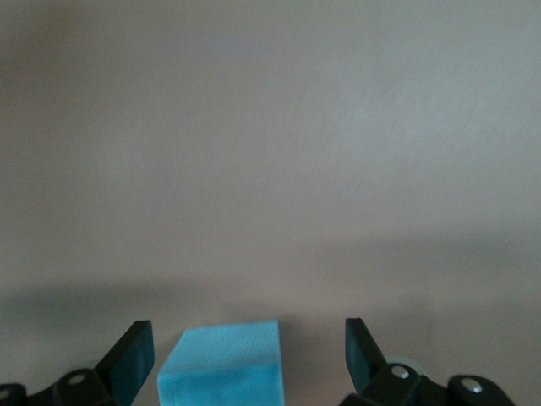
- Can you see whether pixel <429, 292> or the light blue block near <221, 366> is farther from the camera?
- pixel <429, 292>
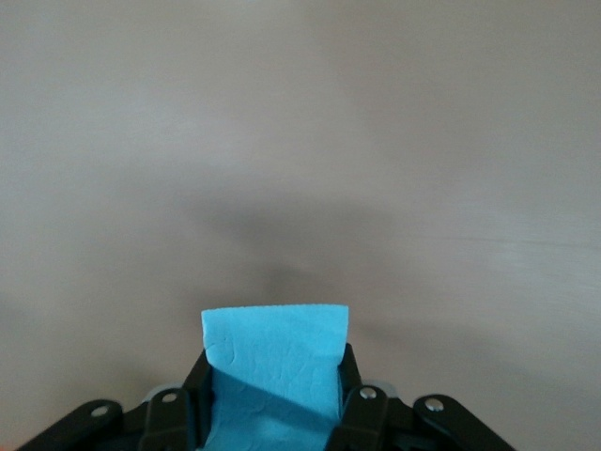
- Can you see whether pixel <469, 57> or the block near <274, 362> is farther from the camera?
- pixel <469, 57>
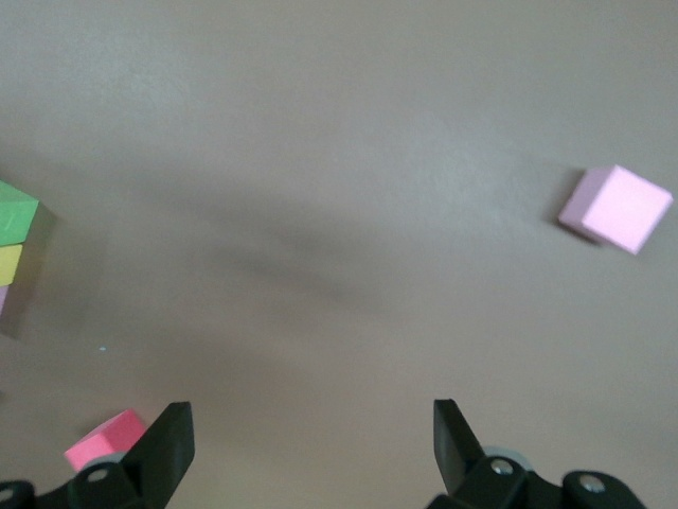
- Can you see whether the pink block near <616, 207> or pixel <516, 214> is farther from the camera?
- pixel <516, 214>
